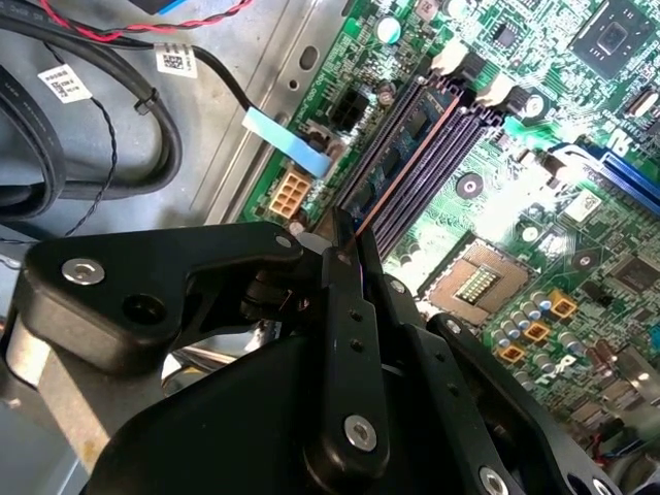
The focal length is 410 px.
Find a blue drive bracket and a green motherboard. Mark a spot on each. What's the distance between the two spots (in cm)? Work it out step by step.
Blue drive bracket: at (315, 162), depth ≈ 15.1 cm
Green motherboard: at (512, 239), depth ≈ 19.3 cm
Offset in the image plane ≈ 9.6 cm
Depth offset = 19.3 - 15.1 = 4.2 cm
Total distance = √(offset in the image plane² + depth offset²) = √(9.6² + 4.2²) = 10.5 cm
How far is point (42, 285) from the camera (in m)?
0.063
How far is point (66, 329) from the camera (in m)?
0.064
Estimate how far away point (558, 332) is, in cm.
22.3
